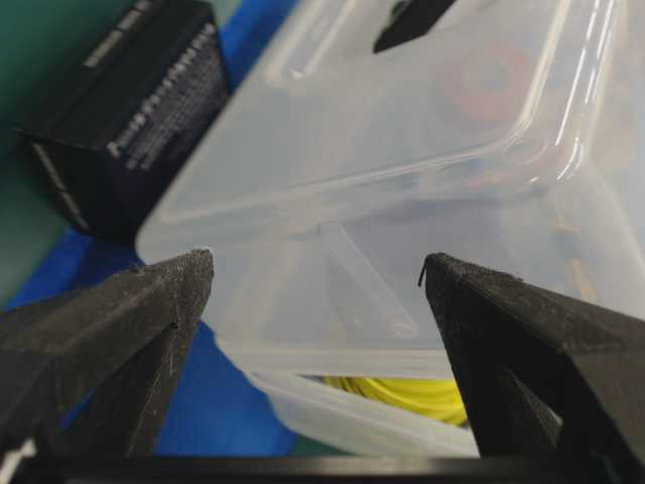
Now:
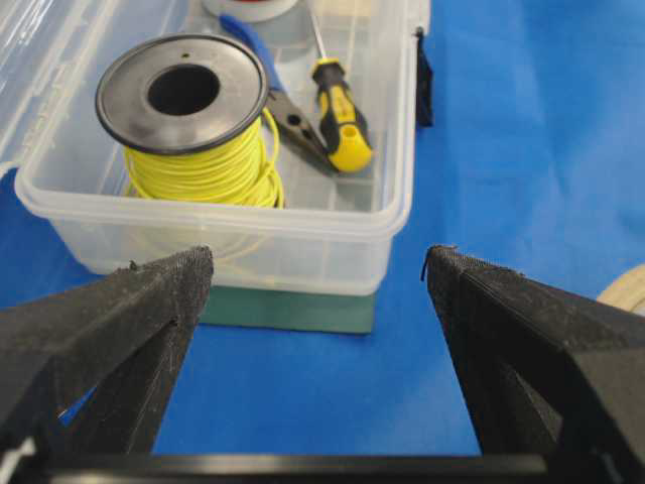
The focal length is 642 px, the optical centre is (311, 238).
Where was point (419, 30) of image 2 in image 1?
out of view
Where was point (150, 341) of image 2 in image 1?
on the gripper
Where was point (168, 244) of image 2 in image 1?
[378, 439]
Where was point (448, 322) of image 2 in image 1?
on the gripper
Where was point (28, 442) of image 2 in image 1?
on the gripper
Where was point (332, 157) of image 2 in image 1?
hidden
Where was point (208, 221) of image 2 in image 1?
[433, 439]
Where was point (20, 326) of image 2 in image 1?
on the gripper
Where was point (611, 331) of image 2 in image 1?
on the gripper
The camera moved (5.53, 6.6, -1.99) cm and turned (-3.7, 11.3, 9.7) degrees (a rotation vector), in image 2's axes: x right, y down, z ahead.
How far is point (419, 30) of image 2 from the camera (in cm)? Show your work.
In image 1: out of view, so can't triangulate
Depth: about 35.3 cm
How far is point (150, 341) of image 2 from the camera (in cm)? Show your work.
In image 1: it moves with the camera, so can't triangulate
Depth: about 13.7 cm
